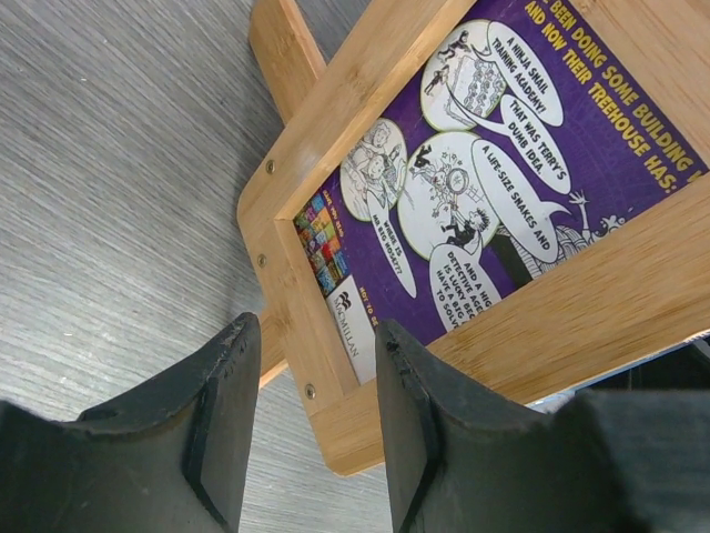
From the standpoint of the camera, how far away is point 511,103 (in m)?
0.15

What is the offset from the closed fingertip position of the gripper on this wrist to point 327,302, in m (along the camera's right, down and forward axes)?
(0.000, -0.003, 0.067)

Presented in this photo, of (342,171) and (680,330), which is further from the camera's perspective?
(342,171)

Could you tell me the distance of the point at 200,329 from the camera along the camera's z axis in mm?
268

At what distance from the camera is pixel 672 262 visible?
4.33 inches

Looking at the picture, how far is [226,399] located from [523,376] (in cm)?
8.5

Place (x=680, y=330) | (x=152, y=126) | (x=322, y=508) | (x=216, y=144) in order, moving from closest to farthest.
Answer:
(x=680, y=330) < (x=152, y=126) < (x=216, y=144) < (x=322, y=508)

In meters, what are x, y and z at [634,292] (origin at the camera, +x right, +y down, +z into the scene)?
(0.065, 0.006, 0.116)

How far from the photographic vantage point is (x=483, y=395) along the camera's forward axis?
8.5 cm

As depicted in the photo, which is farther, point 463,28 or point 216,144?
point 216,144

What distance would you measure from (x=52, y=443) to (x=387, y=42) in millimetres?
165

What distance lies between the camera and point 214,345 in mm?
113

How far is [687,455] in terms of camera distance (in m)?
0.03

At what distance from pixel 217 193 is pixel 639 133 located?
0.20 metres

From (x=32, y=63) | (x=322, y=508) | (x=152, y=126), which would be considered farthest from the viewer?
(x=322, y=508)

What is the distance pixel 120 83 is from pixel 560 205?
0.627 feet

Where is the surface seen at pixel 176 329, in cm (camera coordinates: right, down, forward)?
(-9.8, 3.5, 25.8)

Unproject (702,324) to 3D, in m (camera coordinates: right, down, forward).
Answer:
(0.074, 0.013, 0.107)

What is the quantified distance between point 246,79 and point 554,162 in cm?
17.5

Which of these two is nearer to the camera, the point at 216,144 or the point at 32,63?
the point at 32,63

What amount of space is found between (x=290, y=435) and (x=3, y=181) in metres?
0.24

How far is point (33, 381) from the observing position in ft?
0.70

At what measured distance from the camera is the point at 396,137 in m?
0.18

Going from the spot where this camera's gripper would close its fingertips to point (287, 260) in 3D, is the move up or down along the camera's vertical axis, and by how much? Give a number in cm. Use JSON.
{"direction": "up", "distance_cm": 2.2}

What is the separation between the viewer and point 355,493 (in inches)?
15.96

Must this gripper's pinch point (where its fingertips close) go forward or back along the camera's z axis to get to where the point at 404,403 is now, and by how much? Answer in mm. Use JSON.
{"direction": "back", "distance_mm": 58}

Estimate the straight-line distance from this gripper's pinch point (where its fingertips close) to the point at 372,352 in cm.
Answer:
5.3
